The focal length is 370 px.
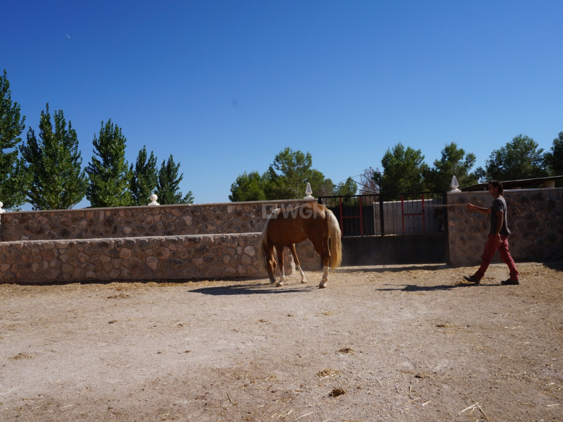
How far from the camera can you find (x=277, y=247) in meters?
7.20

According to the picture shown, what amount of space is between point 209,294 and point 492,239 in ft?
15.6

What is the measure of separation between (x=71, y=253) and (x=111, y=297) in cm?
238

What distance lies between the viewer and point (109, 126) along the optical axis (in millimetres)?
27982

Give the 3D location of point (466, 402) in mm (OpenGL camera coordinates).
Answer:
(1122, -1157, -2210)

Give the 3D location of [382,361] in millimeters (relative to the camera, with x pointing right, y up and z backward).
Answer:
(808, -1203, -2951)

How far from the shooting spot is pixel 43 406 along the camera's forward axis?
251 centimetres

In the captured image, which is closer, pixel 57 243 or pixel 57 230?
pixel 57 243

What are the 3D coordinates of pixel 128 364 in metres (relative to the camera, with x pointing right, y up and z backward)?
(-1.28, -1.29, -3.18)

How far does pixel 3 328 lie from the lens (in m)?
4.67

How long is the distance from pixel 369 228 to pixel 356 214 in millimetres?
1107

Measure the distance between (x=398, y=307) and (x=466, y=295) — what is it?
52.0 inches

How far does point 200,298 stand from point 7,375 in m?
2.99

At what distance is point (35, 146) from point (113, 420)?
1005 inches

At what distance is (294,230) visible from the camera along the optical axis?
6984 millimetres

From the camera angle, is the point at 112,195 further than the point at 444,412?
Yes

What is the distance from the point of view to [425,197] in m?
24.8

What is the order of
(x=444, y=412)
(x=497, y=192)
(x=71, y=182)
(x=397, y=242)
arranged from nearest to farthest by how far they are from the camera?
(x=444, y=412)
(x=497, y=192)
(x=397, y=242)
(x=71, y=182)

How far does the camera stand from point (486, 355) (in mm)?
2932

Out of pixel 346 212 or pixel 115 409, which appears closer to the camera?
pixel 115 409

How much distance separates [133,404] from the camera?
2449 mm

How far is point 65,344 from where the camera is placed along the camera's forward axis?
12.6ft

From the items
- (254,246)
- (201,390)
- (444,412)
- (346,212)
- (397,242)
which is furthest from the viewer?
(346,212)
